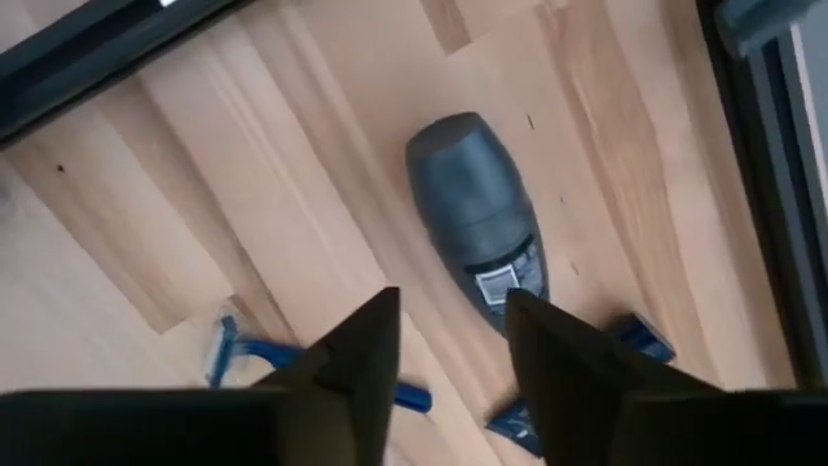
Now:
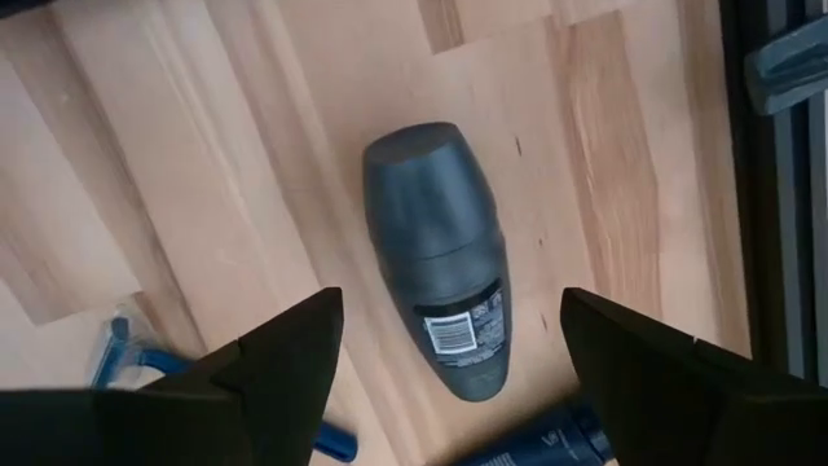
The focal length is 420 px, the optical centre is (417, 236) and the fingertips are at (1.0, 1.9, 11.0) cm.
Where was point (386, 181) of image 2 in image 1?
[428, 169]
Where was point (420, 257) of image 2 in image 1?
[463, 224]
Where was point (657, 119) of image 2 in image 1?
[647, 76]
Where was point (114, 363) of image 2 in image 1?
[228, 354]
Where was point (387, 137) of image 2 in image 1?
[422, 133]
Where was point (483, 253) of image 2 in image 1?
[515, 214]
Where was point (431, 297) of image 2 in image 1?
[477, 256]
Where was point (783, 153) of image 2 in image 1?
[761, 88]
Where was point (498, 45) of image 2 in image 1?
[500, 38]
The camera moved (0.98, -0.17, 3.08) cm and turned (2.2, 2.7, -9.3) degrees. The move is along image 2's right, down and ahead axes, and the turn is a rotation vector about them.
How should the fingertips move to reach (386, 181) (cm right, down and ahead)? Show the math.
Same point in image 1: (428, 169)
Lens distortion: small
With the camera's turn undone = (428, 169) rotated by (-2.2, -2.7, 9.3) degrees = (418, 186)
Disparity in x = 418 - 386 = 32 px
Pixels from centre = 418 - 417 = 1 px
Depth = (focal length * move right - pixels from centre * move ahead) / disparity = (420 * 0.98 - 1 * 3.08) / 32 = (411.6 - 3.08) / 32 = 408.52 / 32 = 12.8 cm
Right of the camera = (x - centre x) * depth / focal length = (386 - 417) * 12.8 / 420 = -0.9 cm
Down from the camera = (y - centre y) * depth / focal length = (181 - 236) * 12.8 / 420 = -1.7 cm
Offset = (right, down, depth) - fingertips = (-0.9, -1.7, 12.8) - (1.0, 1.9, 11.0) = (-1.9, -3.6, 1.8) cm
Between the fingers? no
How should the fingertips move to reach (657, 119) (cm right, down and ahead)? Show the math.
Same point in image 1: (647, 76)
Lens distortion: small
With the camera's turn undone = (647, 76) rotated by (-2.2, -2.7, 9.3) degrees = (640, 134)
Disparity in x = 640 - 657 = -17 px
Pixels from centre = 640 - 417 = 223 px
Depth = (focal length * move right - pixels from centre * move ahead) / disparity = (420 * 0.98 - 223 * 3.08) / (-17) = (411.6 - 686.84) / (-17) = -275.24 / (-17) = 16.2 cm
Right of the camera ~ 9.4 cm
Down from the camera ~ -4.6 cm
Offset = (right, down, depth) - fingertips = (9.4, -4.6, 16.2) - (1.0, 1.9, 11.0) = (8.4, -6.5, 5.2) cm
Between the fingers? no
